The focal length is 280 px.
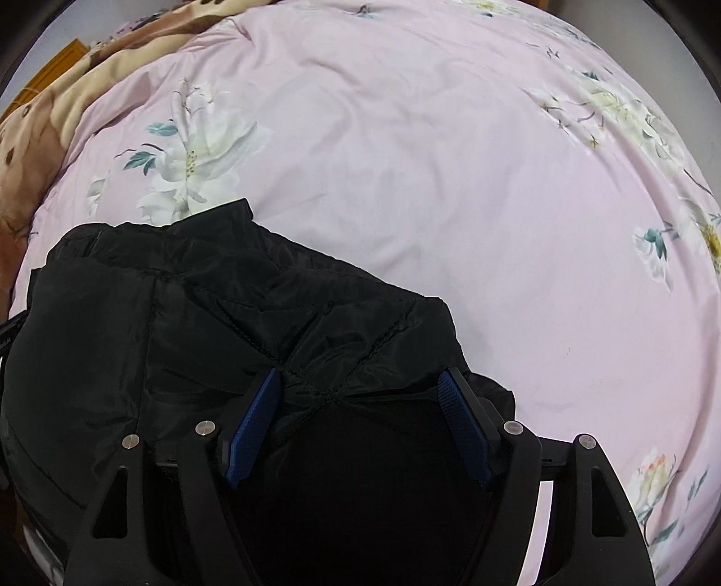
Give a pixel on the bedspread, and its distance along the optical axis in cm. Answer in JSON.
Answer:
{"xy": [450, 180], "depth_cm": 17.1}

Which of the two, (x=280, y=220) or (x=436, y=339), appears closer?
(x=436, y=339)

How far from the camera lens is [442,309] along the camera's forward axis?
133mm

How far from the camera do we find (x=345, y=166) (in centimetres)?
18.1

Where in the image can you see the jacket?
(180, 325)

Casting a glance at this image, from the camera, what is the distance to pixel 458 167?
0.173 m

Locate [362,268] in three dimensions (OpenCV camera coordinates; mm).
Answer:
(2, -20, 163)

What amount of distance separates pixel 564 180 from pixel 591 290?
91mm

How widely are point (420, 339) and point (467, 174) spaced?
126 millimetres

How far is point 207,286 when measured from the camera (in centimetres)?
14.0

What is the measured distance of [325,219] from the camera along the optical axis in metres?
0.173

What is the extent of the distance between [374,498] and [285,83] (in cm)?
34.3

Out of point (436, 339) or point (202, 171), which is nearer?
point (436, 339)

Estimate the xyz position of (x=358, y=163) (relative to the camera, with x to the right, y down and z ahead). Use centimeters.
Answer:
(0.0, -9.9, 18.0)

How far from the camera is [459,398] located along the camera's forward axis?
9.5cm

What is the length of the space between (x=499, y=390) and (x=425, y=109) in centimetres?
21.5

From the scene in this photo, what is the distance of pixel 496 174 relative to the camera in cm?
16.8

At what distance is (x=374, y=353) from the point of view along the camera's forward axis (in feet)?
0.413

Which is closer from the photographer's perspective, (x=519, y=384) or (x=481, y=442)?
(x=481, y=442)
